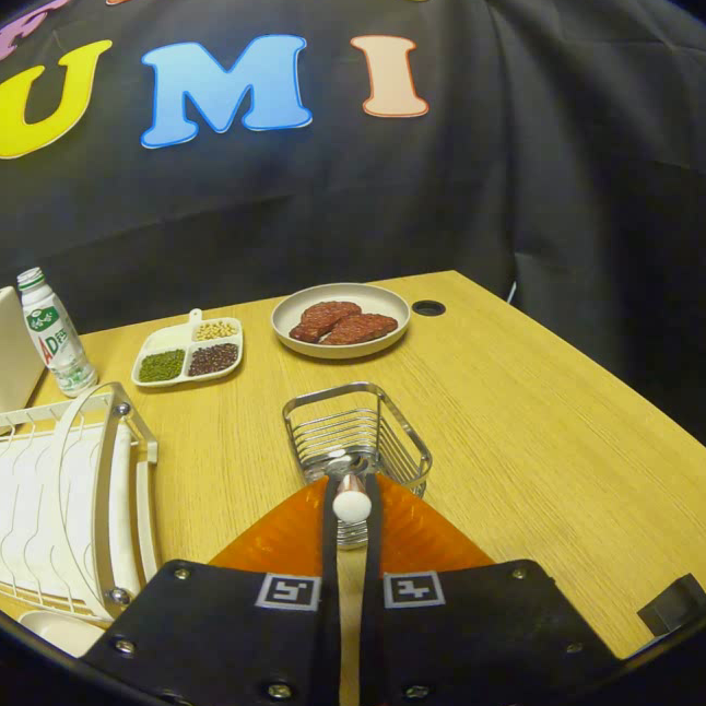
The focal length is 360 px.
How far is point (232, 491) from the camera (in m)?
0.248
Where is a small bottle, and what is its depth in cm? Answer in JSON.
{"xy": [59, 333], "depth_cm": 31.2}
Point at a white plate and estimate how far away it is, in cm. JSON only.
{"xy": [365, 295], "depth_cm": 52.7}
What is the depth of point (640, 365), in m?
0.620
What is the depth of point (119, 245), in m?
0.546
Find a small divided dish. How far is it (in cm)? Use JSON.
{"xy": [176, 339], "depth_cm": 45.9}
